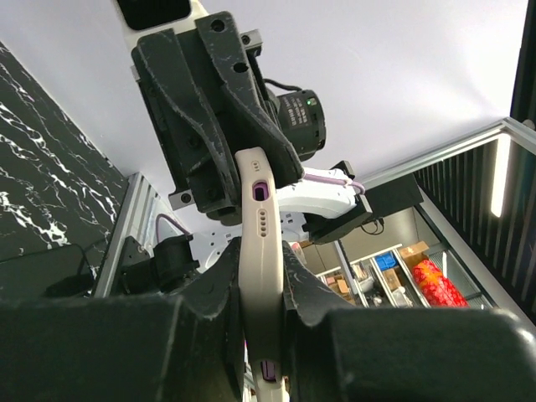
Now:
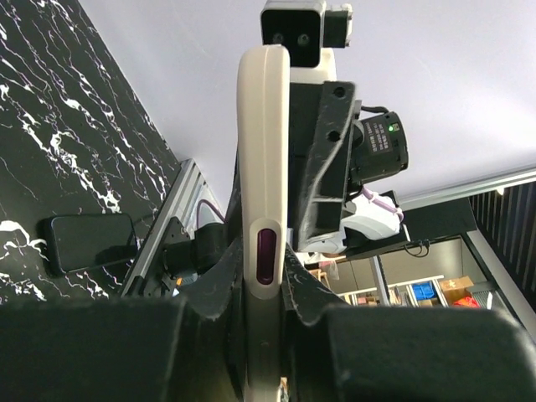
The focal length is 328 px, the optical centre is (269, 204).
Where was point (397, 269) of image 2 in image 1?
[357, 247]
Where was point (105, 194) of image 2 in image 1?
[47, 228]
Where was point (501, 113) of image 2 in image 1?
[430, 92]
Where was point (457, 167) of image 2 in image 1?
[399, 146]
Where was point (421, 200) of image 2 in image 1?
[371, 182]
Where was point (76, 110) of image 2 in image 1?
[0, 143]
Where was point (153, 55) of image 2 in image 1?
[79, 70]
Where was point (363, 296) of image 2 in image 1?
[331, 275]
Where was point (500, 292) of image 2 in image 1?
[452, 251]
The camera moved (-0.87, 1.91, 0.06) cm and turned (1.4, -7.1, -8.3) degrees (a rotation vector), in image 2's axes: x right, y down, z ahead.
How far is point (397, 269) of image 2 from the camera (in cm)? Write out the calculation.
Match in image 1: (357, 247)
Lens distortion: small
Without the rotation = (357, 247) rotated by (-1.4, 7.1, 8.3) degrees = (394, 273)
Shift in y = 273 - 269 = 4 px, too small to triangulate
Depth by eye ≈ 422.1 cm
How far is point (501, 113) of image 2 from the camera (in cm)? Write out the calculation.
Match in image 1: (430, 92)
Lens distortion: small
Without the rotation = (430, 92) rotated by (-1.4, 7.1, 8.3) degrees = (498, 122)
Shift in y = 122 - 113 = 9 px, too small to triangulate
Depth by eye ≈ 72.3 cm
